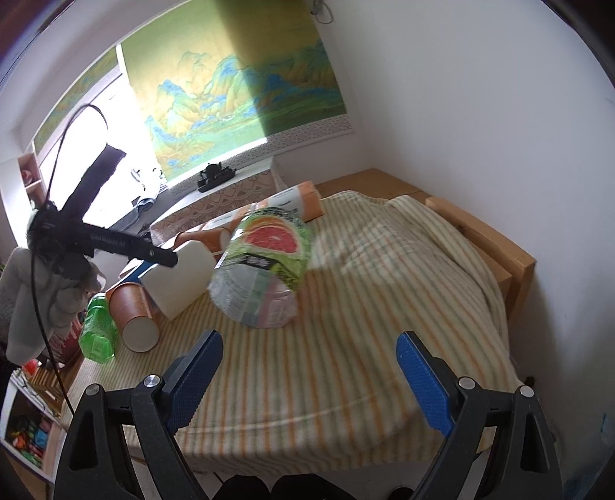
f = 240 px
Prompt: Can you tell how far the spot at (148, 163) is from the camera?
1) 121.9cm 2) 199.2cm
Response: 2

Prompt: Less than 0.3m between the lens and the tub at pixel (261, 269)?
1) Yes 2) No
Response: 1

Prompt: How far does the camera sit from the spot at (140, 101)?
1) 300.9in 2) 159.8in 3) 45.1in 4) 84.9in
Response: 3

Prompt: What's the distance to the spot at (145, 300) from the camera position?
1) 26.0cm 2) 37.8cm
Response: 1

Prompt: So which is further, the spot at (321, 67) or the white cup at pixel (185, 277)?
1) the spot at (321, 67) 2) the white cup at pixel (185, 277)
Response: 1

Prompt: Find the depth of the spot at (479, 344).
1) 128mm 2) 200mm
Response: 1

